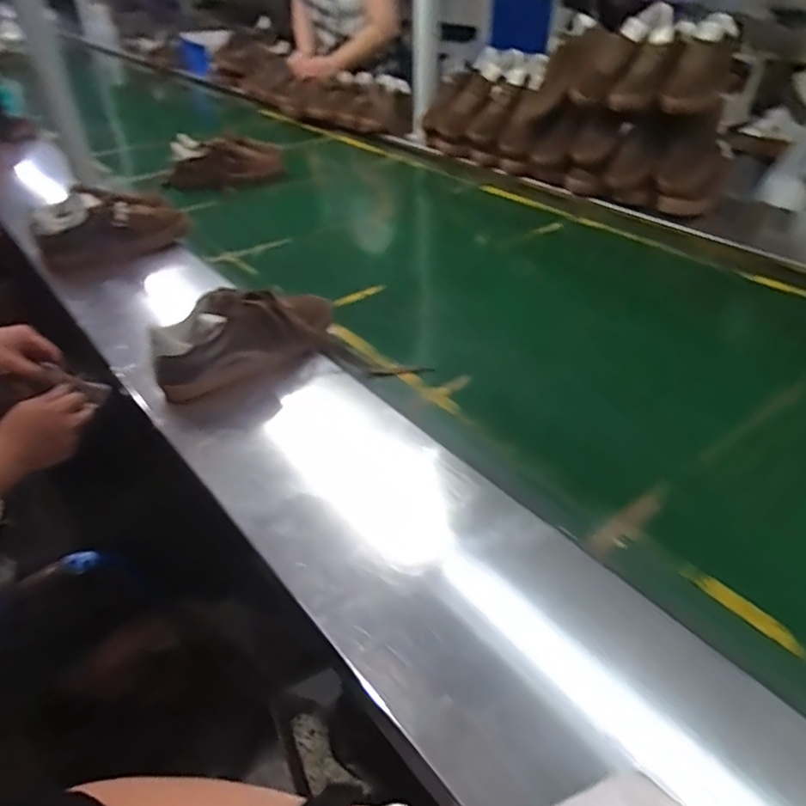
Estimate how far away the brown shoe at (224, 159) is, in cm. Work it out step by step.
Edges: (171, 166), (285, 169)
Real size across the line of sight ≈ 28.0 cm
Apparent size = √((285 − 171)² + (169 − 166)²) = 114 px
Focal length ≈ 600 px
Depth = focal length × real size ÷ apparent size = 600 × 28.0 ÷ 114 = 147.4 cm
